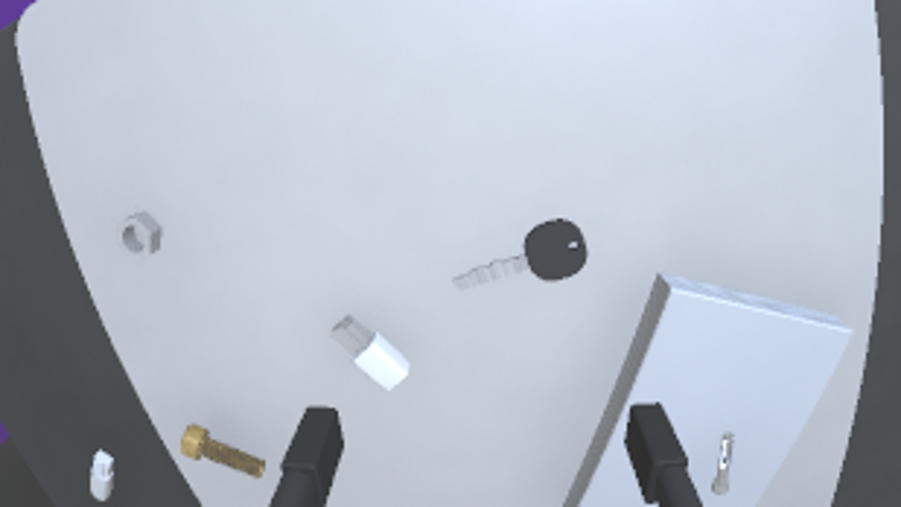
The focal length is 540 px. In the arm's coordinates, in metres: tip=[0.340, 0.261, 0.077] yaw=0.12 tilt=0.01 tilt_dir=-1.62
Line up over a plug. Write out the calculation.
Plug: pixel (371, 354)
Going straight down, the gripper lands at: (482, 274)
Gap right in the image ≈ -0.048 m
Gap up in the image ≈ -0.032 m
Image right, in the arm's axes = (cos(yaw), sin(yaw)) = (cos(0.12), sin(0.12)) = (0.993, 0.120)
Image up, in the arm's axes = (-sin(yaw), cos(yaw)) = (-0.120, 0.993)
Move = gap right · image right + gap up · image up = -0.048 · (0.993, 0.120) + (-0.032) · (-0.120, 0.993) = (-0.044, -0.038) m
Goal = tip + move = (0.340, 0.261) + (-0.044, -0.038) = (0.296, 0.223) m
Distance to move = √((-0.044)² + (-0.038)²) = 0.058 m
Lined up before moving (within 0.02 m)? 0.058 ≥ 0.02, so no
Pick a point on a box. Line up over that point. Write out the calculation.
Box: pixel (707, 397)
Going straight down, the gripper lands at: (482, 274)
Gap right in the image ≈ 0.102 m
Gap up in the image ≈ -0.056 m
Image right, in the arm's axes = (cos(yaw), sin(yaw)) = (cos(0.12), sin(0.12)) = (0.993, 0.120)
Image up, in the arm's axes = (-sin(yaw), cos(yaw)) = (-0.120, 0.993)
Move = gap right · image right + gap up · image up = 0.102 · (0.993, 0.120) + (-0.056) · (-0.120, 0.993) = (0.108, -0.043) m
Goal = tip + move = (0.340, 0.261) + (0.108, -0.043) = (0.448, 0.218) m
Distance to move = √(0.108² + (-0.043)²) = 0.116 m
Lined up before moving (within 0.02 m)? 0.116 ≥ 0.02, so no
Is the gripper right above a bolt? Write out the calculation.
Bolt: pixel (721, 467)
Going straight down, the gripper lands at: (482, 274)
Gap right in the image ≈ 0.118 m
Gap up in the image ≈ -0.095 m
Image right, in the arm's axes = (cos(yaw), sin(yaw)) = (cos(0.12), sin(0.12)) = (0.993, 0.120)
Image up, in the arm's axes = (-sin(yaw), cos(yaw)) = (-0.120, 0.993)
Move = gap right · image right + gap up · image up = 0.118 · (0.993, 0.120) + (-0.095) · (-0.120, 0.993) = (0.129, -0.080) m
Goal = tip + move = (0.340, 0.261) + (0.129, -0.080) = (0.469, 0.181) m
Distance to move = √(0.129² + (-0.080)²) = 0.152 m
Lined up (within 0.02 m)? 0.152 ≥ 0.02, so no
